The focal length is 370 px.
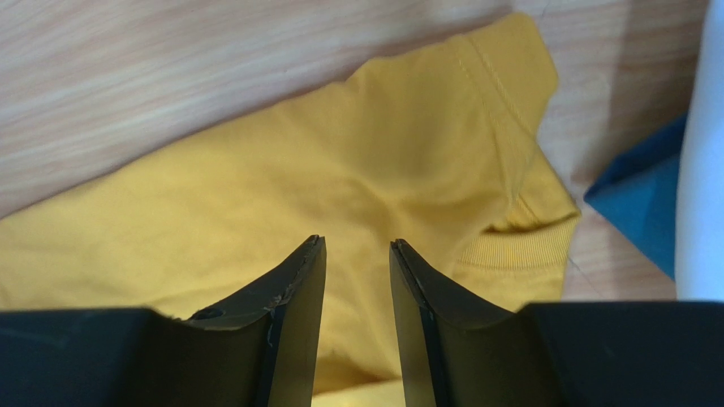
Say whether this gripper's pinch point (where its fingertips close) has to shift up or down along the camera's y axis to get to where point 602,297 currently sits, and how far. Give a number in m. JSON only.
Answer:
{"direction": "down", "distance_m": 0.034}

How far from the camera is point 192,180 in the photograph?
195mm

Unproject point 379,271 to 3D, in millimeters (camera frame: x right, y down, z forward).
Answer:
(12, 40, 209)

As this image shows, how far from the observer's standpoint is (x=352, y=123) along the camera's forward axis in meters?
0.167

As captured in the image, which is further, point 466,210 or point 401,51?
point 466,210

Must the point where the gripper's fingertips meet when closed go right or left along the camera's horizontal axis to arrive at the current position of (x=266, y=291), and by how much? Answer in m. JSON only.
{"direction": "left", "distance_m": 0.022}

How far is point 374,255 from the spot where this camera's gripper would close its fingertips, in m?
0.055

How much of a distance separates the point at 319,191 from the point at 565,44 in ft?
0.407

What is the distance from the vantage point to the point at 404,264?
0.110m

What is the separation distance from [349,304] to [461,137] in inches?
4.83

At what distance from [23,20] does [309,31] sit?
0.135 m

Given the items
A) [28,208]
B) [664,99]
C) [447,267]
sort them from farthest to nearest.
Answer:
[28,208] → [447,267] → [664,99]

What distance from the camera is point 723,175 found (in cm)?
10.8

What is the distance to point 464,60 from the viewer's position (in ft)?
0.477

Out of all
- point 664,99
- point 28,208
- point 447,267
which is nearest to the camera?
point 664,99

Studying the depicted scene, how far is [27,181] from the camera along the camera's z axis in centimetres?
21.3

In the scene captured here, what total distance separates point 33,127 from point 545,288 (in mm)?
288

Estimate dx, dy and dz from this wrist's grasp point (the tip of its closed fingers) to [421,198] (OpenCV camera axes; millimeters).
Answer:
(31, -19, 28)

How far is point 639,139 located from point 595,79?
34 mm

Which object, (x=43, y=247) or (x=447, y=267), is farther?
(x=43, y=247)

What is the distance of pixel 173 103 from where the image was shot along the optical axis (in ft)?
0.577

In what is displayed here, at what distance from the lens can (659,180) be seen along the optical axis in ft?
0.421

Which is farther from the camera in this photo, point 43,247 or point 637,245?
point 43,247

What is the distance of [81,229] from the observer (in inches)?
8.87

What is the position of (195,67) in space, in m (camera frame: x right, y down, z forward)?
(-0.074, -0.062, 0.166)

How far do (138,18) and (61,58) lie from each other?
4.9 centimetres

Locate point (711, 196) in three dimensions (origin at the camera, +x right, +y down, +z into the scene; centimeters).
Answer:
(11.0, -0.2, 11.2)
